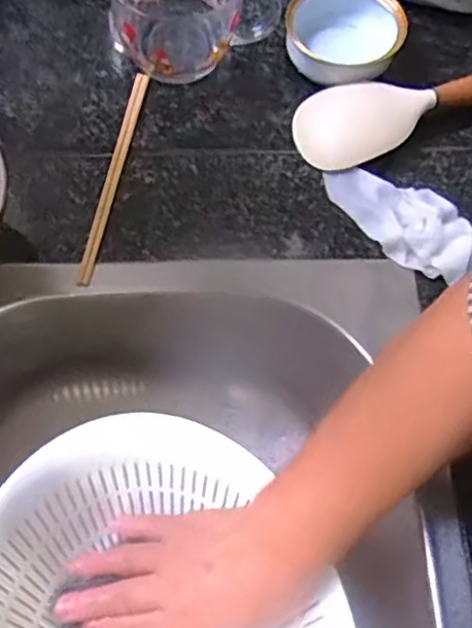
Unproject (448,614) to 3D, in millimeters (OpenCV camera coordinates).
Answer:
(128, 182, 413)

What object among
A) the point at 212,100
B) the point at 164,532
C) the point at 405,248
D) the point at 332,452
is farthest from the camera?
the point at 212,100

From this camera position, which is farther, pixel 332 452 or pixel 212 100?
pixel 212 100

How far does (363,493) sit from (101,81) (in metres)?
0.412

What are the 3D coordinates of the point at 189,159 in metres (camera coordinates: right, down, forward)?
(-0.040, -0.129, 0.537)

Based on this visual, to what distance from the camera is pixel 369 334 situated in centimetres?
47.8

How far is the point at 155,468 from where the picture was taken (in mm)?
471

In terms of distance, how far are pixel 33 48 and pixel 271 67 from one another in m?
0.217

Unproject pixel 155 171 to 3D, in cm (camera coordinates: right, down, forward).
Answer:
(-6.7, -11.7, 52.7)

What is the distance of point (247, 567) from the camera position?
38.6 cm

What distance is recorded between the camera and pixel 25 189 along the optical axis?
1.706ft

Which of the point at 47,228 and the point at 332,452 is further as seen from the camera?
the point at 47,228

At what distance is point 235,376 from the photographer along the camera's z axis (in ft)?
1.886

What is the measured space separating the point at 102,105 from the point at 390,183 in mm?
250

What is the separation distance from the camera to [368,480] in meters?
0.351

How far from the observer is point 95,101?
0.555 meters

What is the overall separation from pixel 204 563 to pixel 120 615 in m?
0.079

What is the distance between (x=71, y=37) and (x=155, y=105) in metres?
0.117

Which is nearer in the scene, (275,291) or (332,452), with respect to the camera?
(332,452)

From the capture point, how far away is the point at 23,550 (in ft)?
1.446

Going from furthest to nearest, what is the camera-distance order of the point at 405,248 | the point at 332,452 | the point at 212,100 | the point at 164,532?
1. the point at 212,100
2. the point at 405,248
3. the point at 164,532
4. the point at 332,452

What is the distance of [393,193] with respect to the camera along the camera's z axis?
52.2cm
